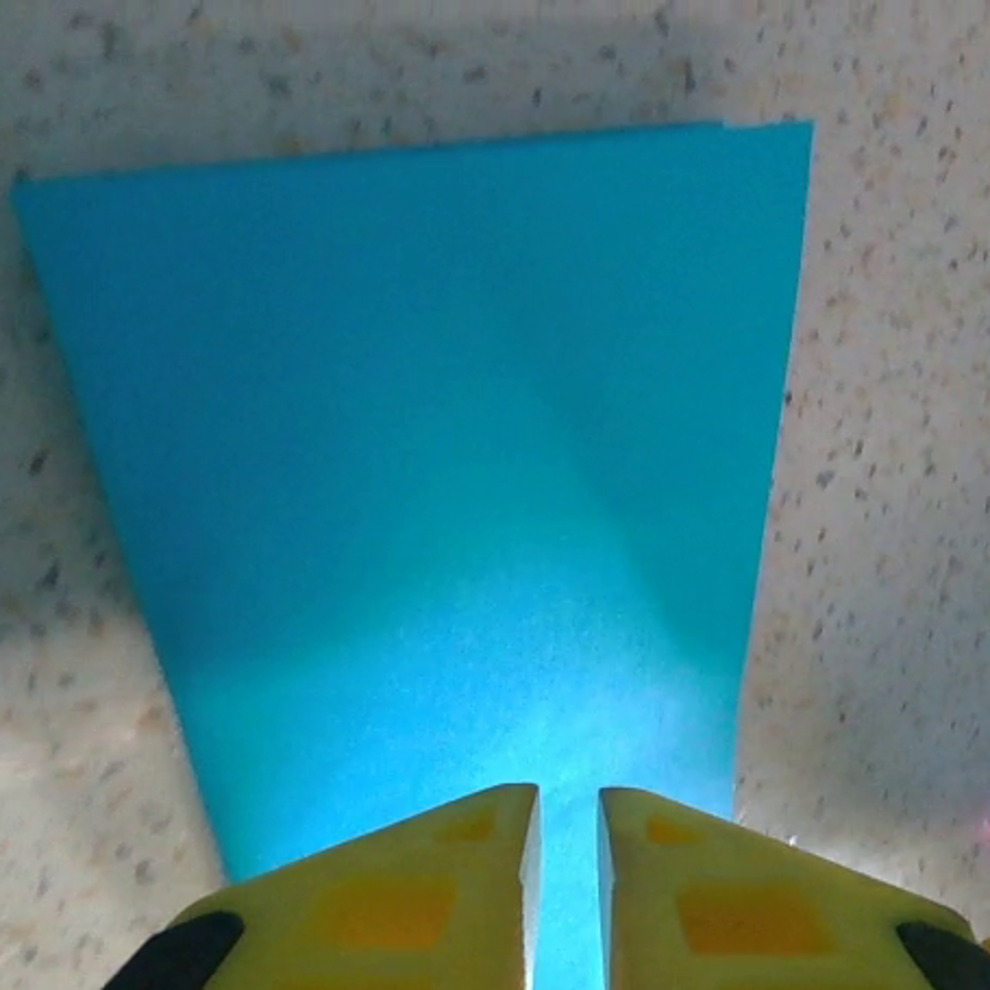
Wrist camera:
To line the gripper up with the cyan-blue paper sheet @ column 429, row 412, it needs to move 1.9 centimetres to the left.
The up/down move of the end effector in its own frame that lines it up with the cyan-blue paper sheet is 3.4 centimetres up.
The axial distance from the jaws to the cyan-blue paper sheet is 4.0 centimetres.
